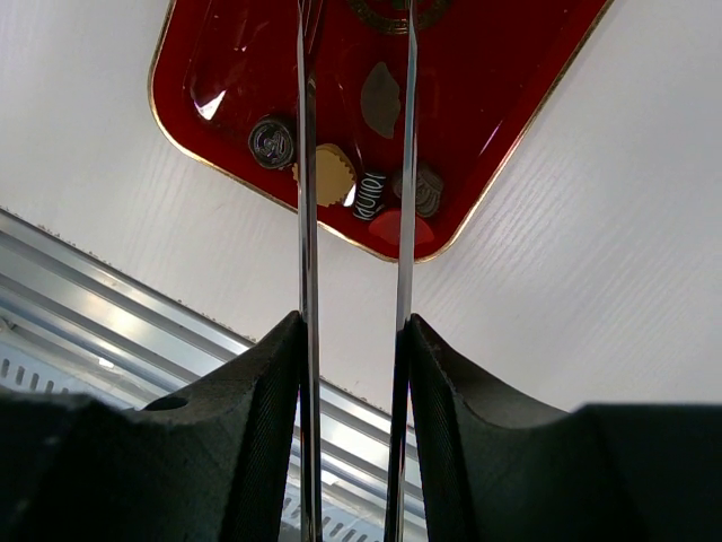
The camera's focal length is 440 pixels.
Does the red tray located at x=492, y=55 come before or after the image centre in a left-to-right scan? after
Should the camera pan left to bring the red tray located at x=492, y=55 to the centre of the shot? no
